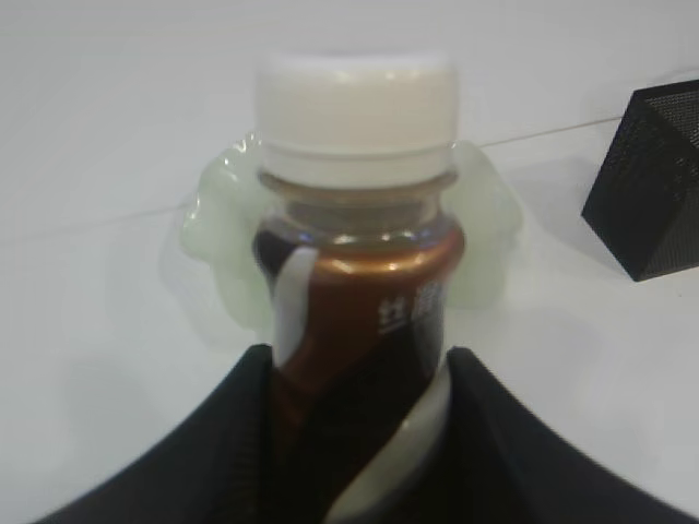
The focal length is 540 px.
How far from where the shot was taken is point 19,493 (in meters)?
0.29

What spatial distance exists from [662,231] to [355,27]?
42.9cm

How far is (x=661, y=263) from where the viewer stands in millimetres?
371

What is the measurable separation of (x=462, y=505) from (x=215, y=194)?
0.31 m

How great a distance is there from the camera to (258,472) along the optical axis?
0.313 ft

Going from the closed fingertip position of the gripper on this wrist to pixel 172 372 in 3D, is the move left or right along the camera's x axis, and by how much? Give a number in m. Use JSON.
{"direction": "left", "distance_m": 0.113}

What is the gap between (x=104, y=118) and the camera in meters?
0.52

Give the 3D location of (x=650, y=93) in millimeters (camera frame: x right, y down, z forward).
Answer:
(191, -96, 345)

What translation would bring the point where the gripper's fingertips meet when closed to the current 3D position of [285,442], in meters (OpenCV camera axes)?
(-0.014, 0.003, -0.025)

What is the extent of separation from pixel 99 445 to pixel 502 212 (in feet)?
0.93

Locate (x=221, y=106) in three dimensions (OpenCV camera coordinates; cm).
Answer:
(-12.7, -13.6, 53.3)

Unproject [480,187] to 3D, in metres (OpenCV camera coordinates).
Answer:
(0.091, -0.040, 0.378)

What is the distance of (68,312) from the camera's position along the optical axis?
14.52 inches

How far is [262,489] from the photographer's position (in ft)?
0.32

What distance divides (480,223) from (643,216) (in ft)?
0.35

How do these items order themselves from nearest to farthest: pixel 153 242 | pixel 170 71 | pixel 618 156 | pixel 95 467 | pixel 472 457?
1. pixel 472 457
2. pixel 95 467
3. pixel 618 156
4. pixel 153 242
5. pixel 170 71

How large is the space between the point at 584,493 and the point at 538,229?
37.0 cm

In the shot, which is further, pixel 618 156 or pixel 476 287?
pixel 618 156

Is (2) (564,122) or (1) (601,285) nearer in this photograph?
(1) (601,285)

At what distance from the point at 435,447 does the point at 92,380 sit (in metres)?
0.30

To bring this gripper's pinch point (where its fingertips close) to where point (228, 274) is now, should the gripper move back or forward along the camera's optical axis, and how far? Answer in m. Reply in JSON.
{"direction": "forward", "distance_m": 0.213}

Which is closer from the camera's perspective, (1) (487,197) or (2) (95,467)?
(2) (95,467)

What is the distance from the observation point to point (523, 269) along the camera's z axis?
38.9cm

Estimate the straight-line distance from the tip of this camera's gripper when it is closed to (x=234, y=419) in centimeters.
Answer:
4.0

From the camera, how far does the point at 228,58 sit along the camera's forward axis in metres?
0.59

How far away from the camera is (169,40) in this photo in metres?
0.62

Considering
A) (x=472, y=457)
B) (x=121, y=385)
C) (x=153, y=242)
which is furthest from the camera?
(x=153, y=242)
